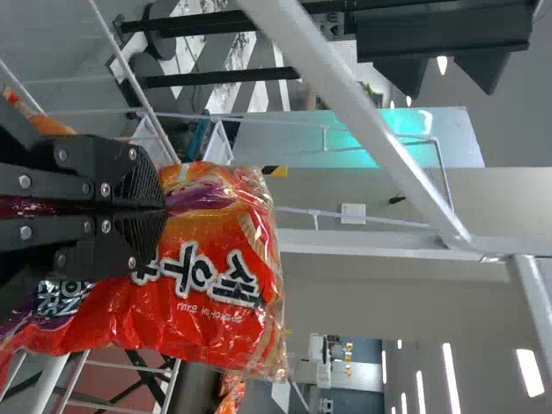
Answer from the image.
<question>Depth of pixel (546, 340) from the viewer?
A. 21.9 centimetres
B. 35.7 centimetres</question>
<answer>A</answer>
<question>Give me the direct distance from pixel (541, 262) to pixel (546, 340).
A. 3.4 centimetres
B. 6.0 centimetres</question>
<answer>B</answer>
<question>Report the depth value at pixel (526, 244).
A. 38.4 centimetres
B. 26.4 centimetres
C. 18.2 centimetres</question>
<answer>B</answer>
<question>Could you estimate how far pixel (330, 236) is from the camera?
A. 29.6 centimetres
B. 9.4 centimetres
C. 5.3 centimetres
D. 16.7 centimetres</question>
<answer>A</answer>
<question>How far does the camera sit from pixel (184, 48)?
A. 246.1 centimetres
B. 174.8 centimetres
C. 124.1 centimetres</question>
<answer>A</answer>
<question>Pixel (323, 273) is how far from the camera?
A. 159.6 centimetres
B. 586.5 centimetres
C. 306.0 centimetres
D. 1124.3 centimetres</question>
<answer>A</answer>
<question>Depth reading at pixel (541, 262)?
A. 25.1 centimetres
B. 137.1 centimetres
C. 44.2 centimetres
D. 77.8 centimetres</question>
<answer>A</answer>
